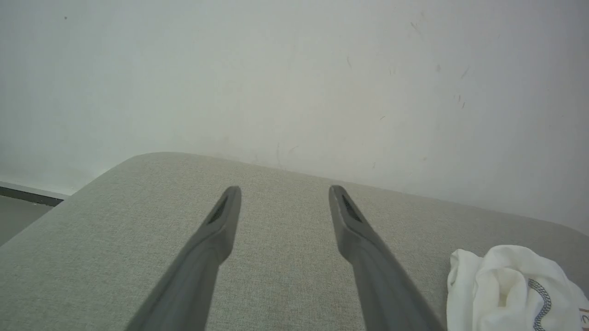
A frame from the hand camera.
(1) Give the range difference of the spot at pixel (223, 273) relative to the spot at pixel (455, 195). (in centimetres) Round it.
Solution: -42 cm
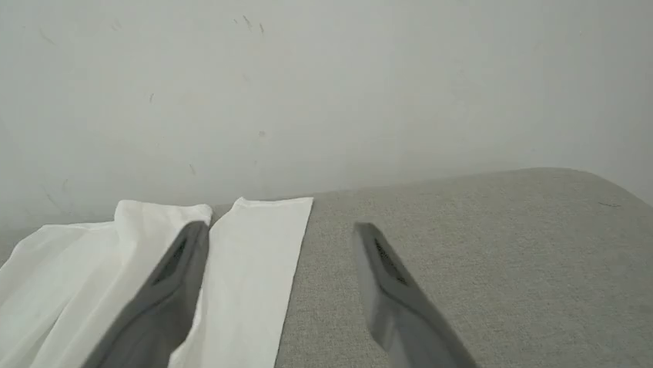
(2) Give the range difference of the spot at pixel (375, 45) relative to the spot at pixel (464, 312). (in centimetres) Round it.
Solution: 24 cm
